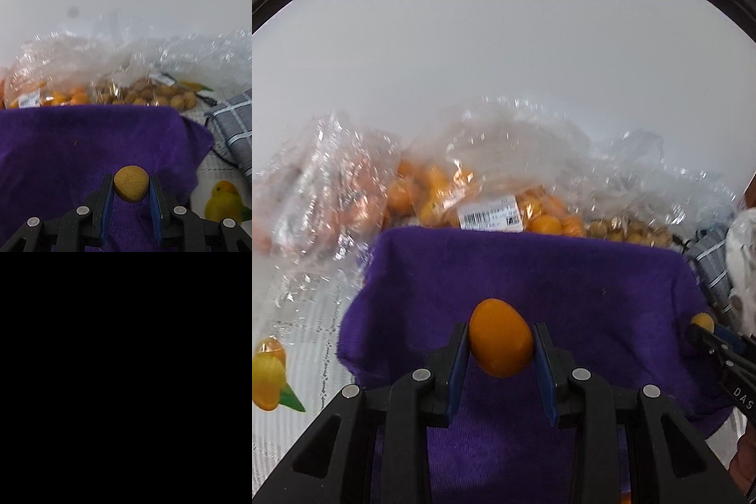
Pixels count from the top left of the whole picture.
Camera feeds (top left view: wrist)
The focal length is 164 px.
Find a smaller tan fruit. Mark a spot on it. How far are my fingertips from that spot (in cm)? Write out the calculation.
Where the fingertips would meet: pixel (132, 183), depth ≈ 12.9 cm
Smaller tan fruit: pixel (131, 183), depth ≈ 10.7 cm
Ahead = object depth - fingertip depth = 10.7 - 12.9 = -2.2 cm
Right of the fingertips ≈ -0.1 cm
Down from the fingertips ≈ -0.6 cm
Straight-line distance = √(ahead² + right² + down²) = √((-2.2)² + (-0.1)² + (-0.6)²) = 2.3 cm
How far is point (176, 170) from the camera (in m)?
0.147
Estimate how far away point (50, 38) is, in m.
0.213
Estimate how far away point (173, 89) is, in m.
0.228
